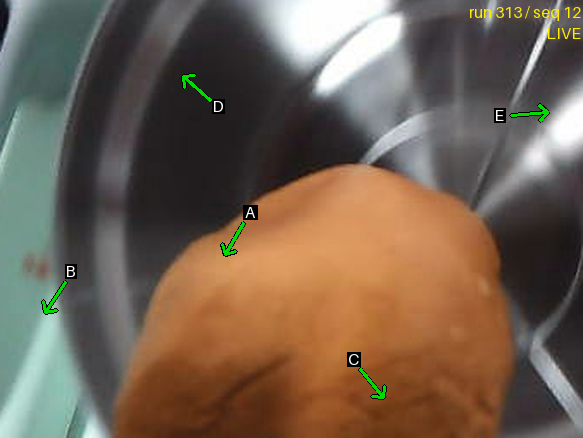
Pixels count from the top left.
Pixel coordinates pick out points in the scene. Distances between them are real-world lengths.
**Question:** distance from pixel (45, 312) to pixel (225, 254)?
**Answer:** Approximately 5.4 inches.

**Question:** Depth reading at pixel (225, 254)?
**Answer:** Looks like 3.6 inches.

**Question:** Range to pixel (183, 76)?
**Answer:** Somewhere near 6.2 inches.

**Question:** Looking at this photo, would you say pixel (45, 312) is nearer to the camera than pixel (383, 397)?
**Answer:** No

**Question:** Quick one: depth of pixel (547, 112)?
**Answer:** 7.4 inches.

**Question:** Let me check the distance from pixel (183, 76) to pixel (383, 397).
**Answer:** It comes to 3.7 inches.

